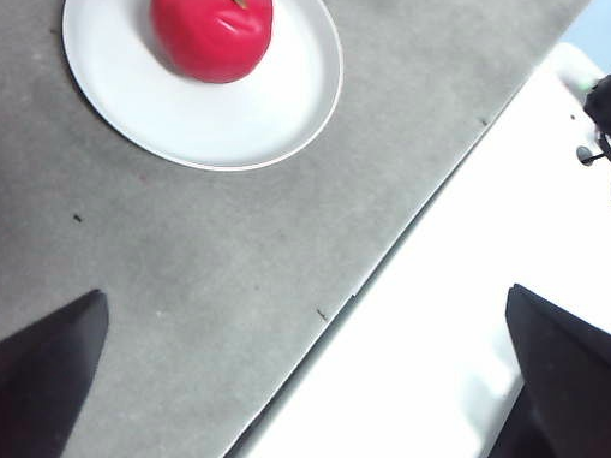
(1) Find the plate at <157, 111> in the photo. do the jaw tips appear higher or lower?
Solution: The jaw tips are lower in the photo.
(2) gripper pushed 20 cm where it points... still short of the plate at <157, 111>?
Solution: Yes
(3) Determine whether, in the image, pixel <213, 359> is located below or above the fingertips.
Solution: In the image, pixel <213, 359> is below the fingertips.
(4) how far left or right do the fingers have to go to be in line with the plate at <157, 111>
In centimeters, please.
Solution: Maybe 9.8 cm left.
